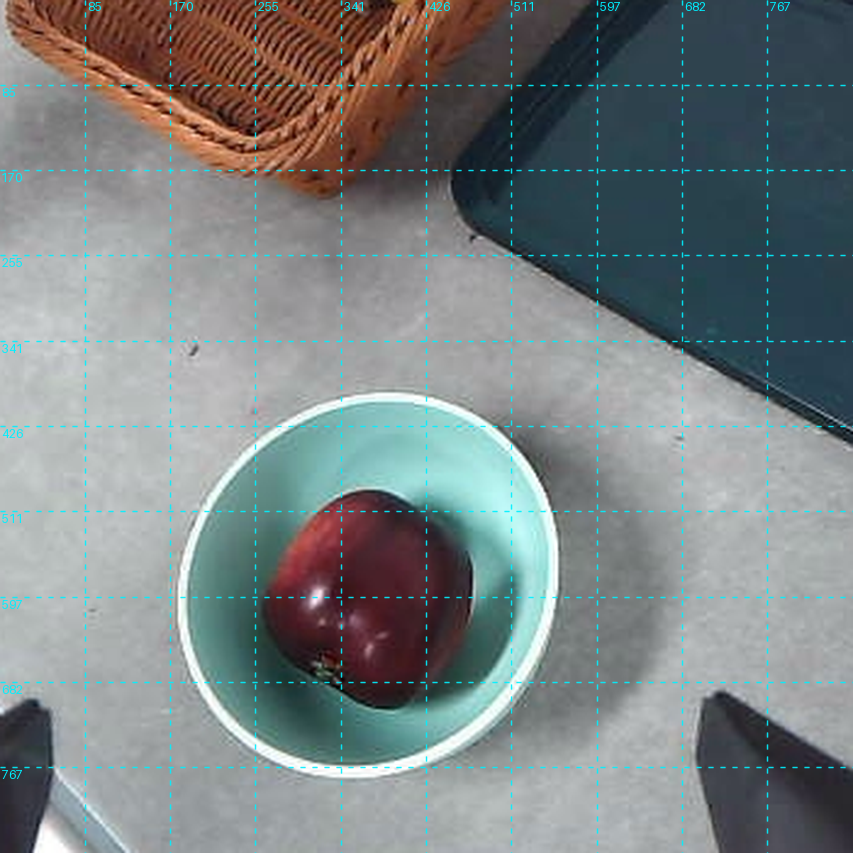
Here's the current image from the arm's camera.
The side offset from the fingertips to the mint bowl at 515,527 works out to 4.5 cm to the right.
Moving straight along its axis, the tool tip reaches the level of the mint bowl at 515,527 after 22.3 cm.
